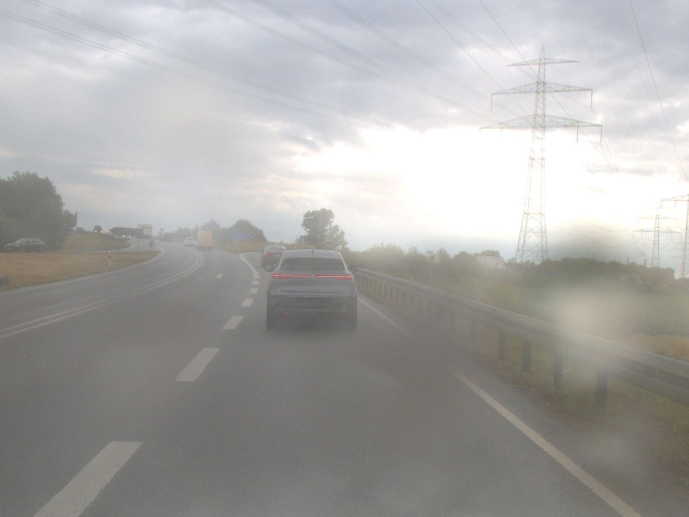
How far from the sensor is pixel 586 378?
32.5 feet

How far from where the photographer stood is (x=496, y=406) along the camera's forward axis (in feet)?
26.0

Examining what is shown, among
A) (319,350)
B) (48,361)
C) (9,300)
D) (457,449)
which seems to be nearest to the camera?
(457,449)

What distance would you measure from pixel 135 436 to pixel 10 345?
682cm

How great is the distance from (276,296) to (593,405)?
6.95 meters

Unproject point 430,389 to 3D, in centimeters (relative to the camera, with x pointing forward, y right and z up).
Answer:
(879, 97, -142)

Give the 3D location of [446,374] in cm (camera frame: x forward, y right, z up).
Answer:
(990, 130, -140)

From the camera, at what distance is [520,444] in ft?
20.4

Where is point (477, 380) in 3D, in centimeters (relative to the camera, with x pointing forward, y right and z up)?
(944, 161, -141)

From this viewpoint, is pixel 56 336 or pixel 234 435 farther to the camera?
pixel 56 336

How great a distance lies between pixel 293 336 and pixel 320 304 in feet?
2.35

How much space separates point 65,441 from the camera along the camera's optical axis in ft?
20.8

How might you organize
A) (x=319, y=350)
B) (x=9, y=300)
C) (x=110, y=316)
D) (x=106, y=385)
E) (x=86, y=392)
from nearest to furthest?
(x=86, y=392)
(x=106, y=385)
(x=319, y=350)
(x=110, y=316)
(x=9, y=300)

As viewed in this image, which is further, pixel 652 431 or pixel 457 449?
pixel 652 431

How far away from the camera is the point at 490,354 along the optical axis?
1134cm

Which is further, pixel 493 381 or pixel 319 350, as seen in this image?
pixel 319 350

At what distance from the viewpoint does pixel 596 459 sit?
5.78 m

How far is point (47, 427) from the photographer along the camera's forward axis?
668 centimetres

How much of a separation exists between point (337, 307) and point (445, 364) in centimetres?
361

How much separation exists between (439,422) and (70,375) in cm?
493

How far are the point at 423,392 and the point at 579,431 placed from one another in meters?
2.24

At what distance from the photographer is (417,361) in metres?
11.1

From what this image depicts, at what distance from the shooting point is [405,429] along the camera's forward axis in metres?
6.80
